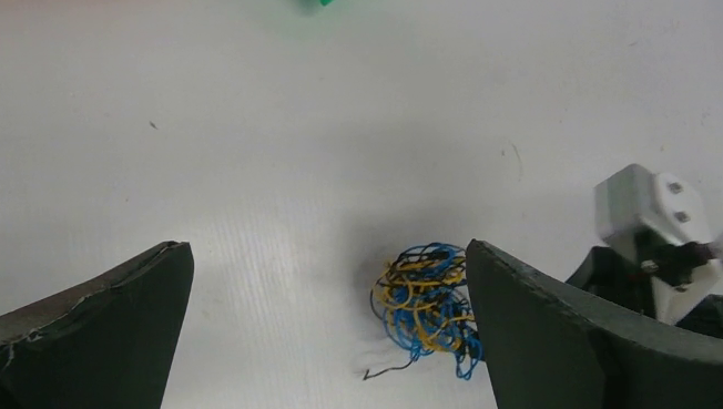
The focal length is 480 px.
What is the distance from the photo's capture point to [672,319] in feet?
0.81

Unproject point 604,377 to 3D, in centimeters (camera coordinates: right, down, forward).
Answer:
(3.7, 2.6, 7.6)

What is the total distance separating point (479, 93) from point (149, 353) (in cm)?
39.1

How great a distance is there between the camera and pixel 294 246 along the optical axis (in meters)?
0.35

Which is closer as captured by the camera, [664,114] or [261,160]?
[261,160]

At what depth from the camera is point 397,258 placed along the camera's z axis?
374 mm

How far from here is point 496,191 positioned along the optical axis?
438 millimetres

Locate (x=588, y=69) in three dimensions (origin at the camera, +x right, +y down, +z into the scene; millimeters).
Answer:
(236, -141, 512)

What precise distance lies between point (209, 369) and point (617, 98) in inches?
18.98

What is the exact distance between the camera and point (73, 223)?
292 mm

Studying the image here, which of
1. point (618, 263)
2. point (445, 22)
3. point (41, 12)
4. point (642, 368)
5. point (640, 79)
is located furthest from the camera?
point (640, 79)

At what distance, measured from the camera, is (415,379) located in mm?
379

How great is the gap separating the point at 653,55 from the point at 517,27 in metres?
0.20

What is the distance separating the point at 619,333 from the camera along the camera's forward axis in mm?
80

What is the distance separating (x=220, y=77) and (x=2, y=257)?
0.18 metres

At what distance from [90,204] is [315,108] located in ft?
0.57

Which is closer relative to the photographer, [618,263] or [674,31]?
[618,263]

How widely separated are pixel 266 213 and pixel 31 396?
10.97 inches

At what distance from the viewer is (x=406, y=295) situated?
346 millimetres

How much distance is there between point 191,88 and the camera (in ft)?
1.10

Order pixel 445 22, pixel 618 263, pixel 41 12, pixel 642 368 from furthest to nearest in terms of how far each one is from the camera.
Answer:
pixel 445 22, pixel 41 12, pixel 618 263, pixel 642 368

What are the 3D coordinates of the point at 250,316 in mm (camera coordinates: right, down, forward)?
(-78, 78, 332)
